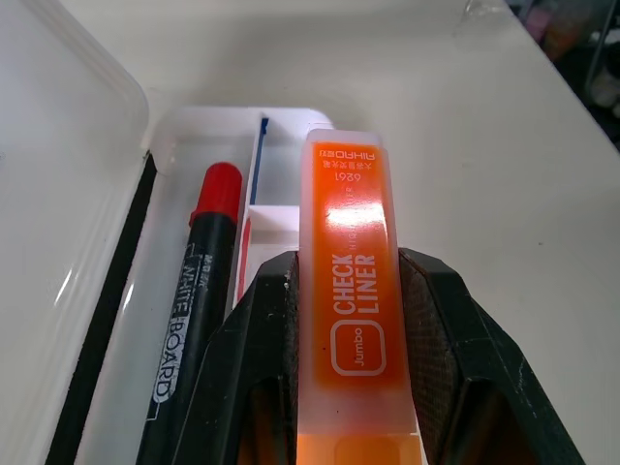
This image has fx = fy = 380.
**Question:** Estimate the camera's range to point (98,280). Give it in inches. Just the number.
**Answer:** 5.5

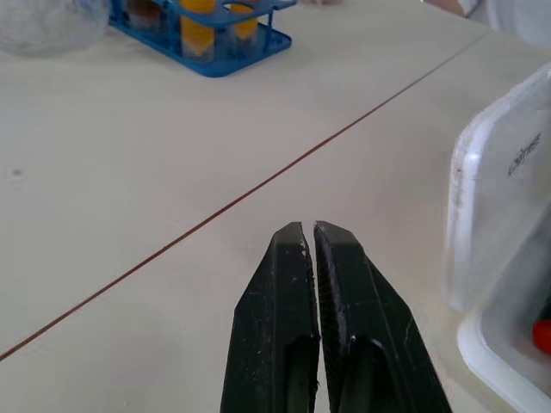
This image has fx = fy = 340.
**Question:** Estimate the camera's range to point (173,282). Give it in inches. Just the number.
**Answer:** 6.3

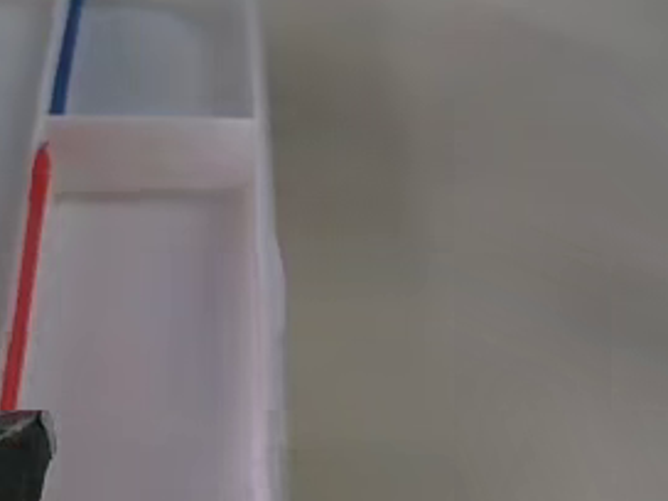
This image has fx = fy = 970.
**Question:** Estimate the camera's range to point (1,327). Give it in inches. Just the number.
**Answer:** 6.4

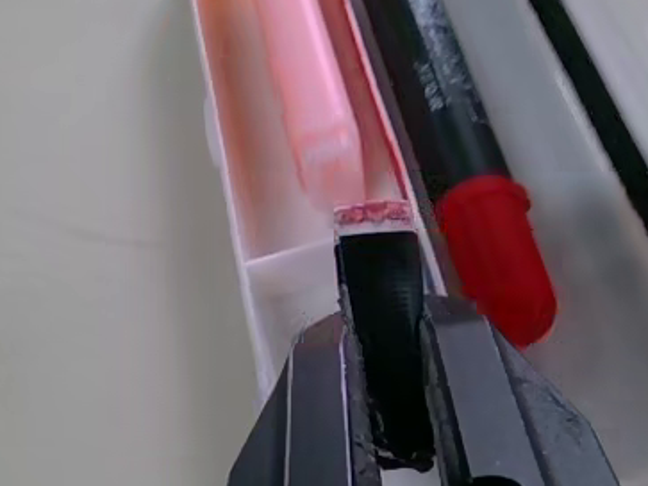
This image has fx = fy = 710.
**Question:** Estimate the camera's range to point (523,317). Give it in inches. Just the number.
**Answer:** 5.2

